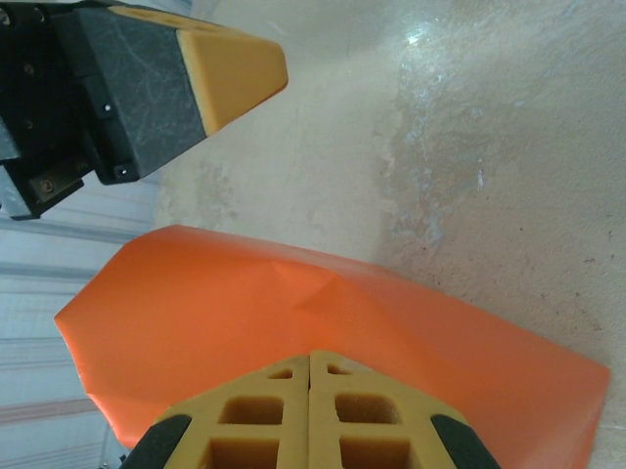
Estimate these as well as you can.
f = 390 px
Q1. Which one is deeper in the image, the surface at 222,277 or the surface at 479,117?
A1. the surface at 479,117

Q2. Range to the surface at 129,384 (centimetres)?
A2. 14.7 centimetres

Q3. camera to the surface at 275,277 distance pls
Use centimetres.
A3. 14.4 centimetres

